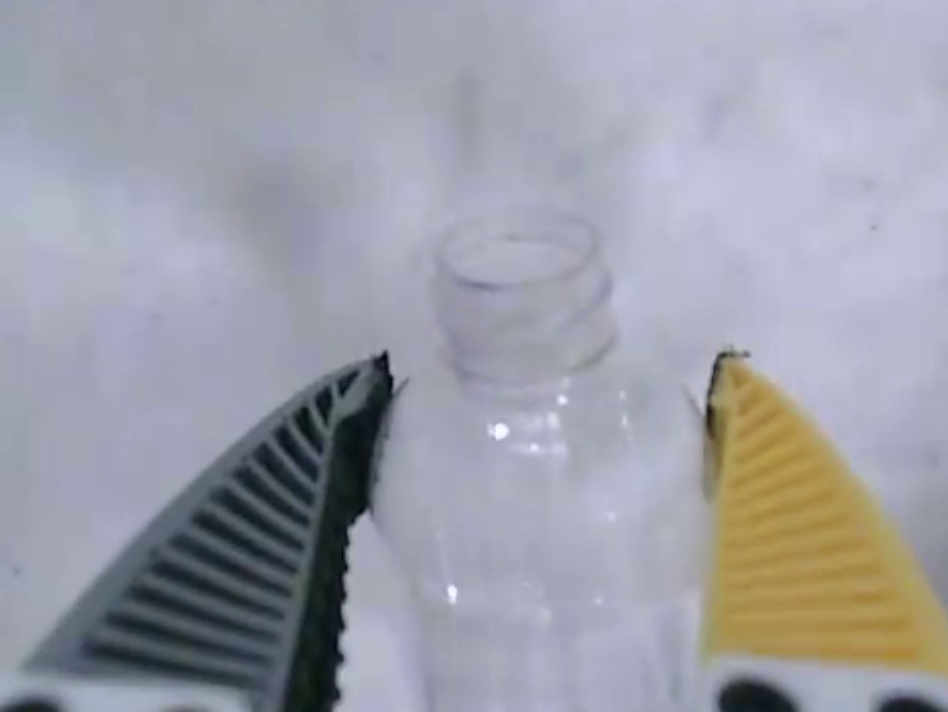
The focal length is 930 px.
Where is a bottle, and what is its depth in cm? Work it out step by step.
Position in the image: (537, 505)
Edges: (377, 473), (700, 473)
Size in the image = 700 - 377 = 323 px
Physical size ~ 4.2 cm
Distance = focal length * physical size / size in the image = 930 * 4.2 / 323 = 12.1 cm
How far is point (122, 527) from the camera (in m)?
0.159
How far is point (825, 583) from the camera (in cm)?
8.8
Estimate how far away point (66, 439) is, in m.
0.152
